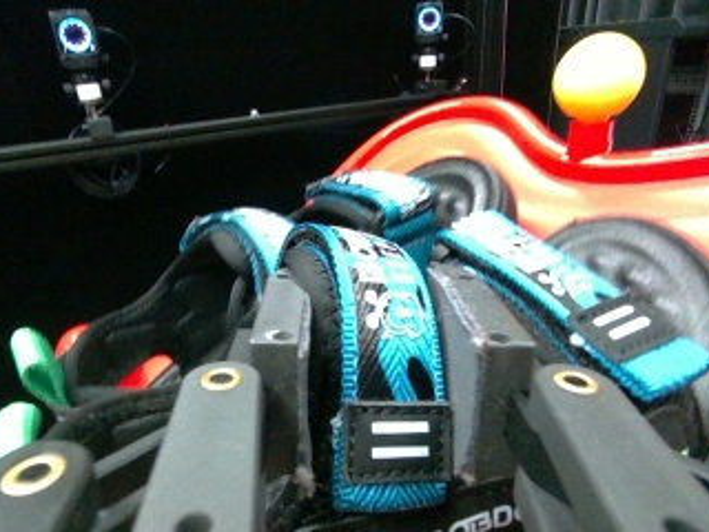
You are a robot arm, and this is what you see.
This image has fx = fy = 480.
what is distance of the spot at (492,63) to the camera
52.9 in.

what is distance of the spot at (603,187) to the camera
8.1 in.

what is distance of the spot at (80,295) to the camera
41.7 in.

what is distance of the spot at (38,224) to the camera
37.8 in.

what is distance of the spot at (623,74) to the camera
7.6 in.

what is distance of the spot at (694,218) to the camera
6.9 in.

